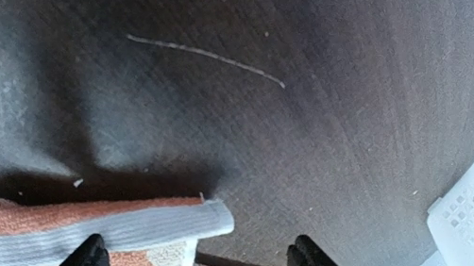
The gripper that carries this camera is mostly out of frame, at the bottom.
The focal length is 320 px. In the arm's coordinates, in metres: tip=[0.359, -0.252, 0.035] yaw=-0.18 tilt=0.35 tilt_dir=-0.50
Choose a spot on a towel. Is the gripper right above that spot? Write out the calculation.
Towel: pixel (3, 249)
Where the gripper would land: (187, 226)
Error right in the picture ≈ -0.065 m
Error up in the picture ≈ 0.005 m (measured in the arm's xy plane; from this camera angle, the point appears below the landing spot)
Picture right, in the arm's axes = (cos(yaw), sin(yaw)) = (cos(-0.18), sin(-0.18)) = (0.984, -0.179)
Picture up, in the arm's axes = (-sin(yaw), cos(yaw)) = (0.179, 0.984)
Move = error right × picture right + error up × picture up = -0.065 × (0.984, -0.179) + 0.005 × (0.179, 0.984) = (-0.063, 0.017) m
Goal = tip + move = (0.359, -0.252) + (-0.063, 0.017) = (0.296, -0.235) m
Distance to move = √((-0.063)² + 0.017²) = 0.065 m
Lined up (within 0.02 m)? 0.065 ≥ 0.02, so no
